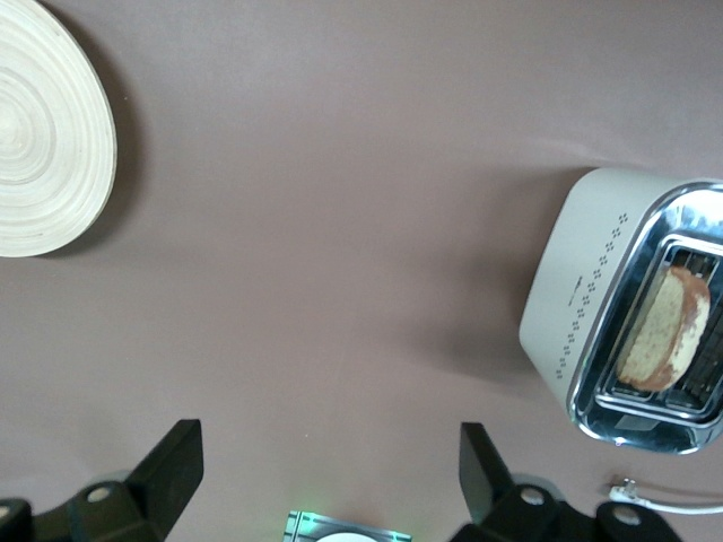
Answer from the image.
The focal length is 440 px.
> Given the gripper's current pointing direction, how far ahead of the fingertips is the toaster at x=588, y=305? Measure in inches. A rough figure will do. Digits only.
9
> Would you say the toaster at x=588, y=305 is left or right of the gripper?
right
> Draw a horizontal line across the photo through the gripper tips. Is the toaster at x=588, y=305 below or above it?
above
